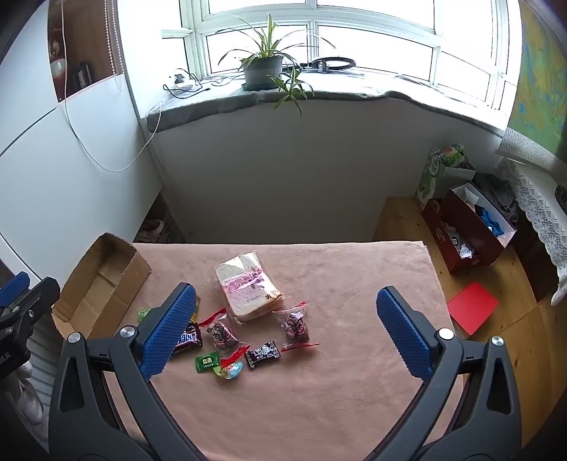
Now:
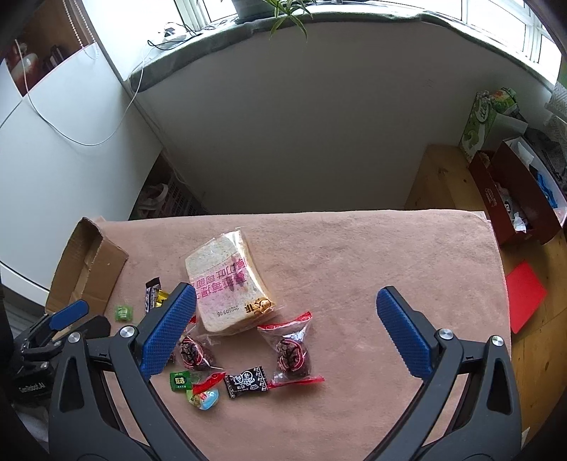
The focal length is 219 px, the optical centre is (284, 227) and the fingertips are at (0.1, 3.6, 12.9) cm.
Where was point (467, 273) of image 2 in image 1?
[408, 278]
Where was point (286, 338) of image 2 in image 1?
[293, 314]
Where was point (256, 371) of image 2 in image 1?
[270, 344]
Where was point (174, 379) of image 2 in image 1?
[202, 360]
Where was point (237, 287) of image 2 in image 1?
[257, 286]
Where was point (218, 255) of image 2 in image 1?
[241, 267]
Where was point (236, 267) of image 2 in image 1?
[256, 274]
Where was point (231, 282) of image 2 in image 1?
[252, 283]
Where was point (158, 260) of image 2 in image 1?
[183, 273]
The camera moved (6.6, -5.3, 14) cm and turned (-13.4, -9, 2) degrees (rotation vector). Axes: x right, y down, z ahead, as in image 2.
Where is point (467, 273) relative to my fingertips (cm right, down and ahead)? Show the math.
Same point in image 1: (408, 278)
Lens distortion: too large to triangulate
Depth by eye ≈ 20.3 cm
Right of the camera ≈ 23.6 cm
Down from the camera ≈ 6.0 cm
From the fingertips = (right, down, depth) − fingertips = (23.6, 6.0, 20.3) − (0.1, 3.6, 12.9) = (23.5, 2.4, 7.4) cm
Would the fingertips close on that exact spot? no
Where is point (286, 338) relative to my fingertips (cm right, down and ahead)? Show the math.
Same point in image 1: (293, 314)
Lens distortion: small
With the camera's turn undone = (293, 314) rotated by (13.4, 9, -2) degrees = (329, 259)
Disparity in y = 259 − 338 = -79 px
Pixels from centre = 259 − 227 = 32 px
Depth = (focal length × move down − pixels from centre × move ahead) / disparity = (219 × (-5.3) − 32 × 14) / (-79) = (-1160.7 − 448) / (-79) = -1608.7 / (-79) = 20.4 cm
Right of the camera ≈ 0.2 cm
Down from the camera ≈ 11.4 cm
From the fingertips = (right, down, depth) − fingertips = (0.2, 11.4, 20.4) − (0.1, 3.6, 12.9) = (0.1, 7.8, 7.5) cm
Would the fingertips close on that exact spot? no
